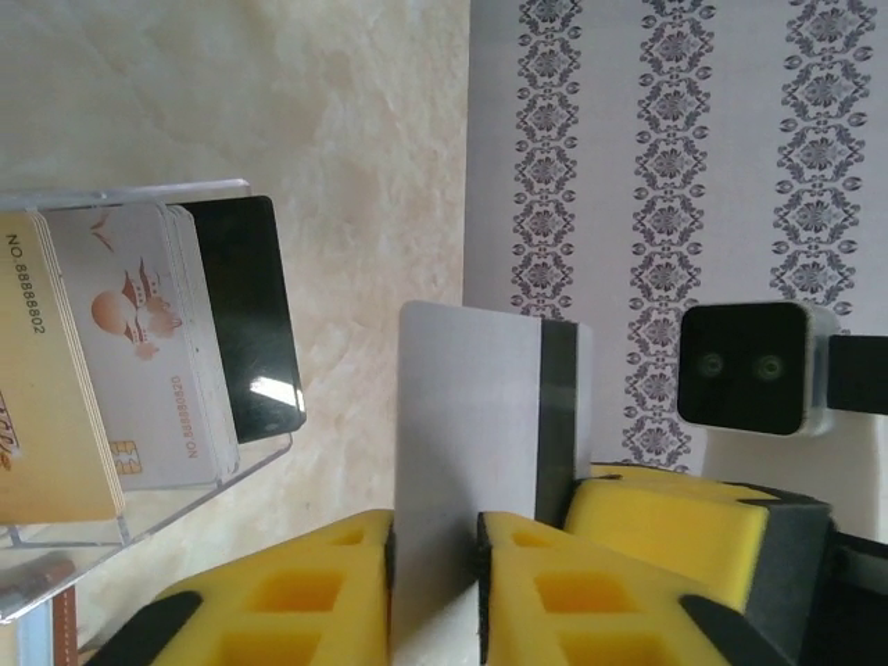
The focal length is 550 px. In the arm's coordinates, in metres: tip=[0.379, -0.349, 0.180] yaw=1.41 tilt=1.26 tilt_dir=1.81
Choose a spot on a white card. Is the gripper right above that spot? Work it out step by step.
White card: at (140, 348)
Spot straight below the gripper: (439, 536)
Offset right in the image ≈ 0.033 m, ignoring height (the point only appears left of the landing spot because of the viewpoint)
Offset up in the image ≈ 0.027 m
Image right, in the arm's axes = (cos(yaw), sin(yaw)) = (cos(1.41), sin(1.41)) = (0.160, 0.987)
Image up, in the arm's axes = (-sin(yaw), cos(yaw)) = (-0.987, 0.160)
Move = offset right × image right + offset up × image up = 0.033 × (0.160, 0.987) + 0.027 × (-0.987, 0.160) = (-0.021, 0.037) m
Target = tip + move = (0.379, -0.349) + (-0.021, 0.037) = (0.358, -0.312) m
Distance to move = √((-0.021)² + 0.037²) = 0.043 m
Lined up (within 0.02 m)? 0.043 ≥ 0.02, so no
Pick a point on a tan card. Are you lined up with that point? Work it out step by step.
Tan card: at (49, 390)
Spot straight below the gripper: (439, 536)
Offset right in the image ≈ 0.012 m, ignoring height (the point only appears left of the landing spot because of the viewpoint)
Offset up in the image ≈ 0.017 m
Image right, in the arm's axes = (cos(yaw), sin(yaw)) = (cos(1.41), sin(1.41)) = (0.160, 0.987)
Image up, in the arm's axes = (-sin(yaw), cos(yaw)) = (-0.987, 0.160)
Move = offset right × image right + offset up × image up = 0.012 × (0.160, 0.987) + 0.017 × (-0.987, 0.160) = (-0.015, 0.015) m
Target = tip + move = (0.379, -0.349) + (-0.015, 0.015) = (0.364, -0.334) m
Distance to move = √((-0.015)² + 0.015²) = 0.021 m
Lined up (within 0.02 m)? 0.021 ≥ 0.02, so no
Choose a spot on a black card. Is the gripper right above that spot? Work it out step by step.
Black card: at (251, 319)
Spot straight below the gripper: (439, 536)
Offset right in the image ≈ 0.070 m, ignoring height (the point only appears left of the landing spot because of the viewpoint)
Offset up in the image ≈ 0.034 m
Image right, in the arm's axes = (cos(yaw), sin(yaw)) = (cos(1.41), sin(1.41)) = (0.160, 0.987)
Image up, in the arm's axes = (-sin(yaw), cos(yaw)) = (-0.987, 0.160)
Move = offset right × image right + offset up × image up = 0.070 × (0.160, 0.987) + 0.034 × (-0.987, 0.160) = (-0.022, 0.075) m
Target = tip + move = (0.379, -0.349) + (-0.022, 0.075) = (0.357, -0.274) m
Distance to move = √((-0.022)² + 0.075²) = 0.078 m
Lined up (within 0.02 m)? 0.078 ≥ 0.02, so no
